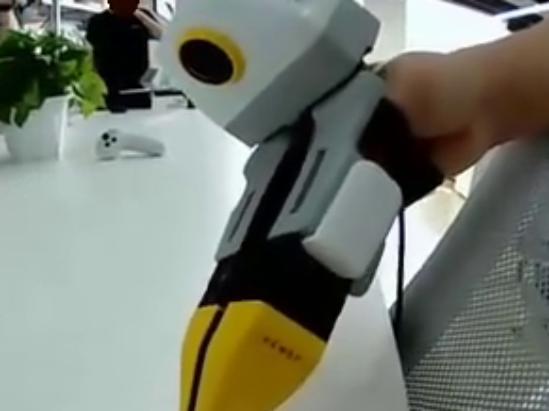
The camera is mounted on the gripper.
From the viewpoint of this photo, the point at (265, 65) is 140 millimetres away.
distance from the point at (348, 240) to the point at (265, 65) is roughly 72 millimetres
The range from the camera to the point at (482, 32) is 5035 millimetres.
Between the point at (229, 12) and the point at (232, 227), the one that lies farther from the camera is the point at (232, 227).
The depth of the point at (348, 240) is 108 millimetres.
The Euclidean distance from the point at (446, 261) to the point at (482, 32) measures 6322 millimetres.
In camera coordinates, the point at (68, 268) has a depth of 279 millimetres.
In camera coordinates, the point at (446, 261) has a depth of 258 millimetres.
